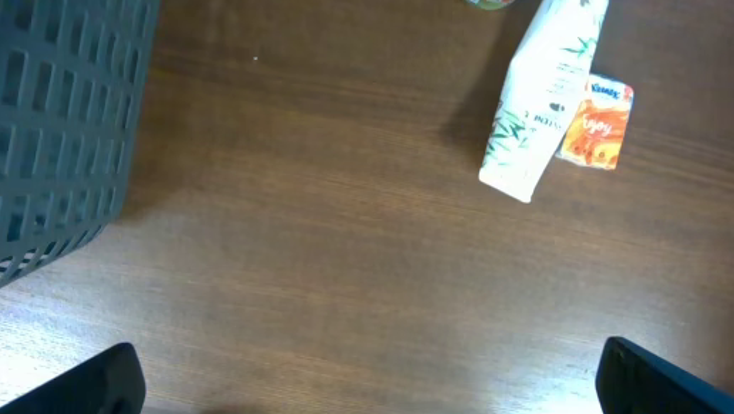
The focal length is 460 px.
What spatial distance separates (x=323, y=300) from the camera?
0.424 metres

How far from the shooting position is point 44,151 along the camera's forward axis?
0.272 m

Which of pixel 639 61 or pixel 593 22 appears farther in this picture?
pixel 639 61

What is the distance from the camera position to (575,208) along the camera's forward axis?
425mm

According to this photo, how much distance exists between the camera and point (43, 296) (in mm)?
417

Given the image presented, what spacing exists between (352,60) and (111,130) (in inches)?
8.07

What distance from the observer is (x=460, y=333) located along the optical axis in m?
0.429

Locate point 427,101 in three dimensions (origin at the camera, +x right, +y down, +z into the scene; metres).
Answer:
(0.055, -0.095, 0.416)

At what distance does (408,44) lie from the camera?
0.413 metres

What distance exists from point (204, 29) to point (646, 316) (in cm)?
48.7

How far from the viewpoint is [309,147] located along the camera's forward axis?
0.416m

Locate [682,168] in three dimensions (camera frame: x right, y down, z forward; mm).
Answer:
(296, -36, 425)

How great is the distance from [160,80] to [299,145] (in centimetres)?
13.6

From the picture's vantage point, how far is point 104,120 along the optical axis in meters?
0.342

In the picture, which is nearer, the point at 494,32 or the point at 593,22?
the point at 593,22

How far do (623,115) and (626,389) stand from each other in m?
0.376
